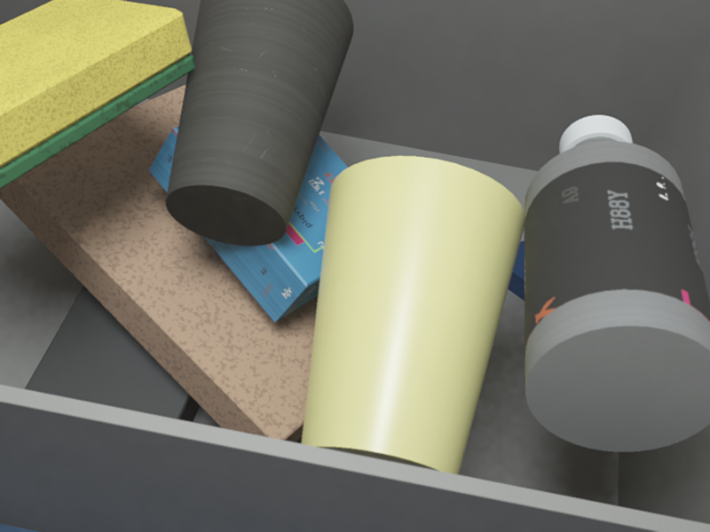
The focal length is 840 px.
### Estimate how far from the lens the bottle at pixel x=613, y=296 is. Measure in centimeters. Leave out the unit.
24.9

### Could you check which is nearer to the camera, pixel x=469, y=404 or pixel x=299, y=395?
pixel x=469, y=404

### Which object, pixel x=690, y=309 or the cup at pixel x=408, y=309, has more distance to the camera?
cup at pixel x=408, y=309

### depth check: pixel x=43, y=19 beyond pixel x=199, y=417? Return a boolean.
false

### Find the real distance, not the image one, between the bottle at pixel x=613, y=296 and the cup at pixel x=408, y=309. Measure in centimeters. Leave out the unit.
7.3

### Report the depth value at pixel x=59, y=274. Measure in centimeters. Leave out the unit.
44.1

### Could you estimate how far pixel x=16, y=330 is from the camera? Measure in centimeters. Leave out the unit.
42.3

